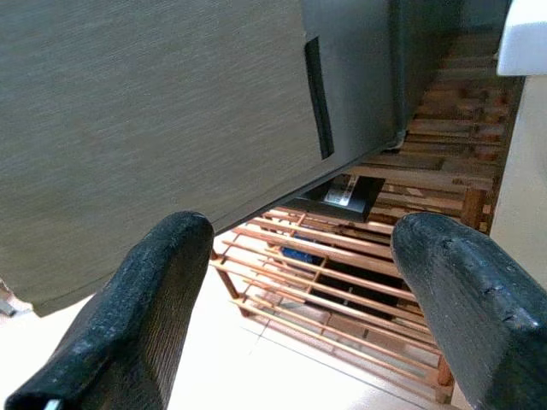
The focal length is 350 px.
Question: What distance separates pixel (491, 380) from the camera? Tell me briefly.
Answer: 6.5 cm.

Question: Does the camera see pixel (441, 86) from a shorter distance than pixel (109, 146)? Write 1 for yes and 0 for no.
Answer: 0

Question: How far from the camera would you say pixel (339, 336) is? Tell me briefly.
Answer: The camera is 83.5 cm from pixel (339, 336).

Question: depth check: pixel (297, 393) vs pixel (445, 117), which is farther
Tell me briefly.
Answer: Pixel (297, 393).

